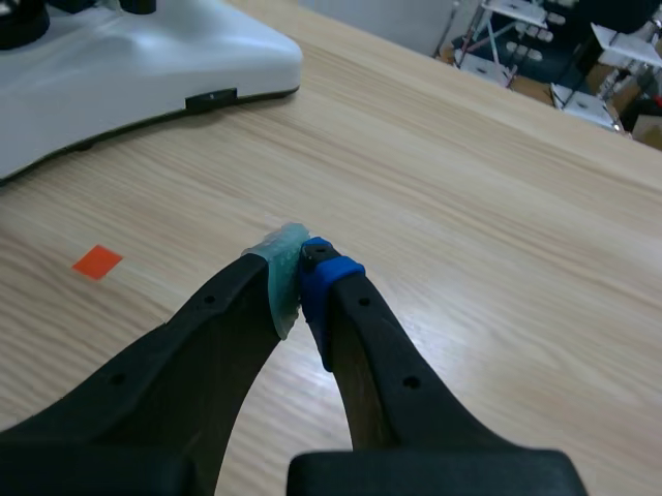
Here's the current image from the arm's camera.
Which one's further back, the spot at (500, 38) or the spot at (594, 140)? Answer in a sentence.
The more distant is the spot at (500, 38).
Which one's further back, the spot at (596, 392) or the spot at (561, 165)? Answer in a sentence.
The more distant is the spot at (561, 165).
Which one's further back, the spot at (327, 140) or the spot at (539, 124)? Answer in a sentence.
The more distant is the spot at (539, 124).
